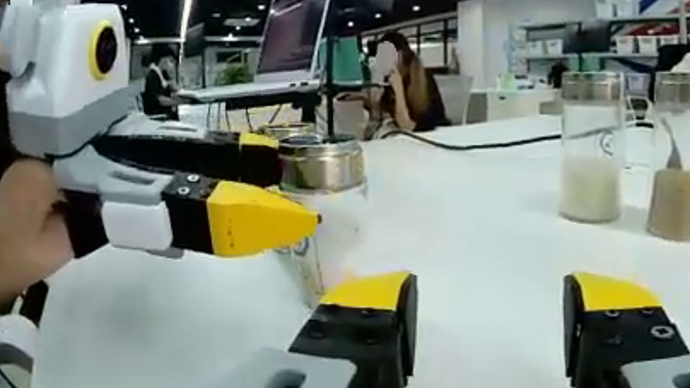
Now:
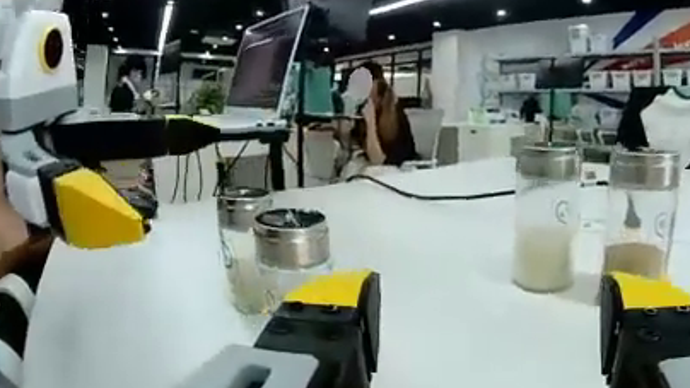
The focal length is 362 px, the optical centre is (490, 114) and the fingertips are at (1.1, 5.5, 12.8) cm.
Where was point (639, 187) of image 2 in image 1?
[683, 107]
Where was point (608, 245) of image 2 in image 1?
[657, 172]
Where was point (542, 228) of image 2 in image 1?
[588, 159]
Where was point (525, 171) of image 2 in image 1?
[570, 96]
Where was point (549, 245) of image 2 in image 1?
[596, 176]
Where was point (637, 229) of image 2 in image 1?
[680, 169]
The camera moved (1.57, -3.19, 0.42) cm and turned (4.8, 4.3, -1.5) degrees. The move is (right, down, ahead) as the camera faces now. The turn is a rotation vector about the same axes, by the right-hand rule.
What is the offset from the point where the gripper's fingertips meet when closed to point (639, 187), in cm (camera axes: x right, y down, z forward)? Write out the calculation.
Same point in image 1: (683, 107)
Lens distortion: too large to triangulate
Depth ≈ 22.9 cm
Right of the camera ≈ 10.2 cm
Down from the camera ≈ 5.0 cm
Offset = (right, down, depth) - fingertips = (10.2, 5.0, 22.9) - (1.1, 5.5, 12.8) = (9.1, -0.5, 10.1) cm
Between the fingers? no
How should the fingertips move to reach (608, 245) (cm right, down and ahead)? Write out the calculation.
Same point in image 1: (657, 172)
Lens distortion: too large to triangulate
Depth ≈ 24.8 cm
Right of the camera ≈ 8.9 cm
Down from the camera ≈ 9.8 cm
Offset = (right, down, depth) - fingertips = (8.9, 9.8, 24.8) - (1.1, 5.5, 12.8) = (7.8, 4.3, 12.0) cm
Between the fingers? no
